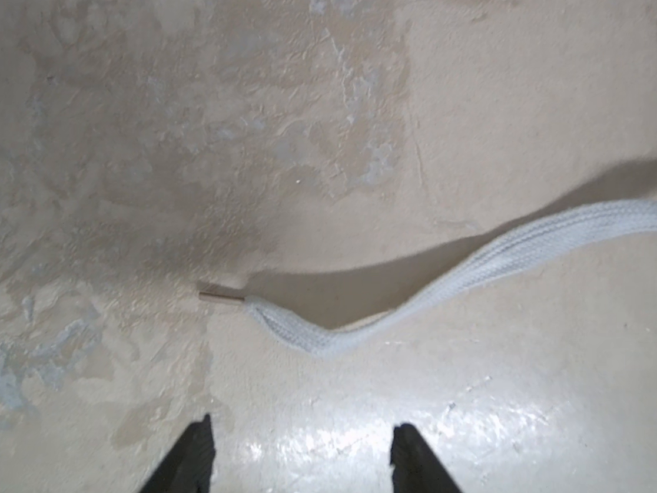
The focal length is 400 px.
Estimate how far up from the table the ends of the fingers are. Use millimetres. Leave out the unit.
63
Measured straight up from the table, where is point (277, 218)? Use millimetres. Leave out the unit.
0
